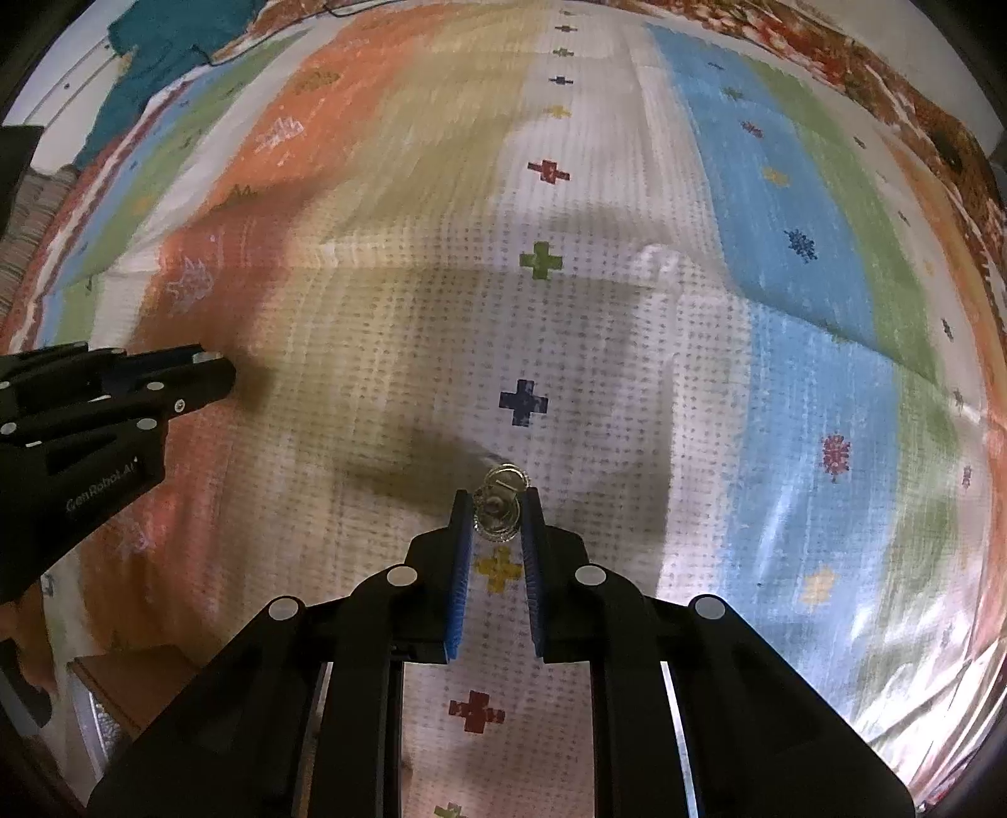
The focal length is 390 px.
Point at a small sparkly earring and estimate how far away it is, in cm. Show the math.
Location: (497, 507)
Opposite edges: (489, 540), (507, 464)
Apparent size = √((507 − 489)² + (540 − 464)²) = 78 px
Real size ≈ 2.6 cm
Distance = focal length × real size ÷ apparent size = 390 × 2.6 ÷ 78 = 13.0 cm
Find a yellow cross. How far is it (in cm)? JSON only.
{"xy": [498, 568], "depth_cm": 12.0}
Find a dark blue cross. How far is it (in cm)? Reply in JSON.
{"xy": [523, 403], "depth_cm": 13.2}
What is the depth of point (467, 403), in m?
0.134
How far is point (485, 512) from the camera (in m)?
0.125
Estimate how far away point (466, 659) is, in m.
0.113
